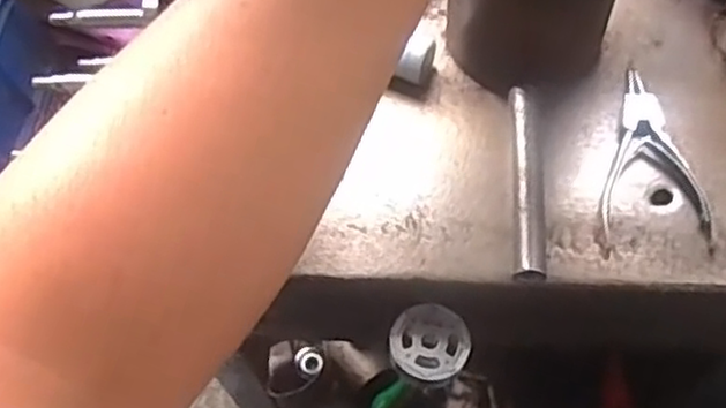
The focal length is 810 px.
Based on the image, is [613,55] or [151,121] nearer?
[151,121]

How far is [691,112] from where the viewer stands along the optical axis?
0.562 m

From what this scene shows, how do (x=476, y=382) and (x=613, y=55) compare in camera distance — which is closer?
(x=613, y=55)

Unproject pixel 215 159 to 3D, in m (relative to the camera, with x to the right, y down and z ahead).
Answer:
(-0.045, -0.014, 0.246)

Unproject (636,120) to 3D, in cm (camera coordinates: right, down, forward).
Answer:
(18.4, -5.6, 54.2)

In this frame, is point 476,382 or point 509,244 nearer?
point 509,244

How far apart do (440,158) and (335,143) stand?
27.8cm

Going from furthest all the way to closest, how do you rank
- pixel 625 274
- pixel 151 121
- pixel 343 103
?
1. pixel 625 274
2. pixel 343 103
3. pixel 151 121

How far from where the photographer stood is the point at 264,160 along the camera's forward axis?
256mm

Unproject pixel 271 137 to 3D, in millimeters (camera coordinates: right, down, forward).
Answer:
(-29, -21, 257)

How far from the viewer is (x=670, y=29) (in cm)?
59.7

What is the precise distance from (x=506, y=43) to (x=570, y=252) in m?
0.150

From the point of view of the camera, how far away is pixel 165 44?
0.266 meters

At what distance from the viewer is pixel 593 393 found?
0.851 metres

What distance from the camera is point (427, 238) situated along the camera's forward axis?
0.526 metres

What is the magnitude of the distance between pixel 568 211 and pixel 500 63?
0.116 metres

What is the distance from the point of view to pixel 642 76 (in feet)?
1.888

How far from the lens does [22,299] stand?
217mm

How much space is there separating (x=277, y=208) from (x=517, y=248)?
27.0cm

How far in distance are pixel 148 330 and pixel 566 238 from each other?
0.342 metres

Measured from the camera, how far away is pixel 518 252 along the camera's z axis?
1.634 ft

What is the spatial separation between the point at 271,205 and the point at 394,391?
628mm

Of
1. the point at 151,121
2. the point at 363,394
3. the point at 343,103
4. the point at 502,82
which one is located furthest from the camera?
the point at 363,394
